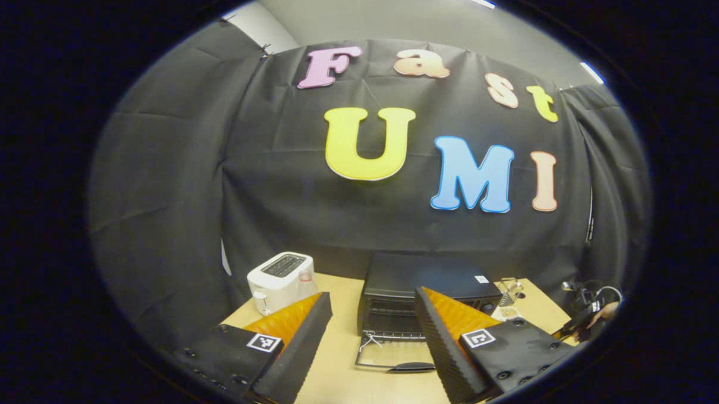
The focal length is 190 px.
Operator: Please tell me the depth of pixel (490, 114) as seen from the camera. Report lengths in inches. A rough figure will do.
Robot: 23 in.
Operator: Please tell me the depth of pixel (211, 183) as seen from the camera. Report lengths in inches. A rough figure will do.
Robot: 25 in.
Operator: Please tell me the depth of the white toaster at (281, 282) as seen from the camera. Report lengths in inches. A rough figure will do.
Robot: 17 in.
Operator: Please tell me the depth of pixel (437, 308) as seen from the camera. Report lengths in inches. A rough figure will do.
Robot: 4 in.
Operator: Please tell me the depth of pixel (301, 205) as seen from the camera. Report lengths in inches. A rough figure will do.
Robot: 29 in.
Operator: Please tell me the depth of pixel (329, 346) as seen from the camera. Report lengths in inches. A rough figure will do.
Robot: 14 in.
